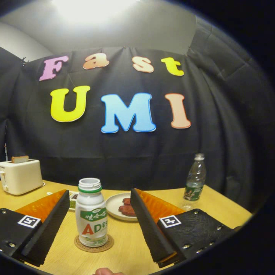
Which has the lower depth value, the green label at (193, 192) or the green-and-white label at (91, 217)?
green-and-white label

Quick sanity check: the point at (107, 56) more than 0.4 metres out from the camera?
Yes

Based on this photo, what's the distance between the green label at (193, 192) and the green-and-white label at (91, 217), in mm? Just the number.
328

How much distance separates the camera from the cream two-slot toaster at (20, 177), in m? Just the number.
0.295

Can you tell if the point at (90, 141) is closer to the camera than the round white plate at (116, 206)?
No

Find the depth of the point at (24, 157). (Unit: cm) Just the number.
38.7

